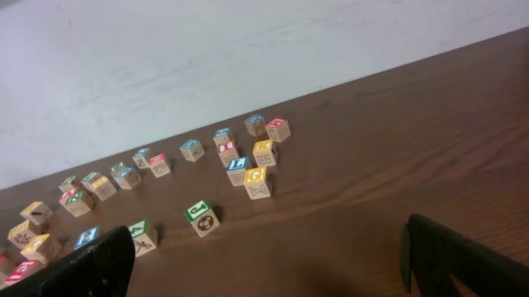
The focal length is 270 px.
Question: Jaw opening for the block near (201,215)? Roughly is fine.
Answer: 28 mm.

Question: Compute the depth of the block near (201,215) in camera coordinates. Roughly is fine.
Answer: 327 mm.

